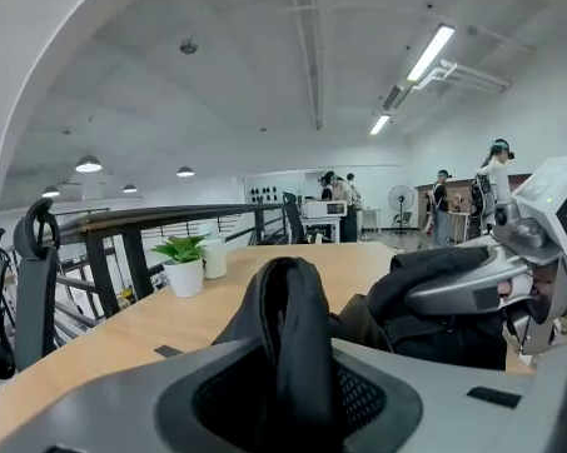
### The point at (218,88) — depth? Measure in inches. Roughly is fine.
142

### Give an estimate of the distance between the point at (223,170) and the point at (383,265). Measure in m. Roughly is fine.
6.18

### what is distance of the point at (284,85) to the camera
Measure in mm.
3742

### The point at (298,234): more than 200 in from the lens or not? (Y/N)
N

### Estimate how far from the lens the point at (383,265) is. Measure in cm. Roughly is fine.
60

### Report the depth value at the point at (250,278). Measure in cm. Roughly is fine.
61

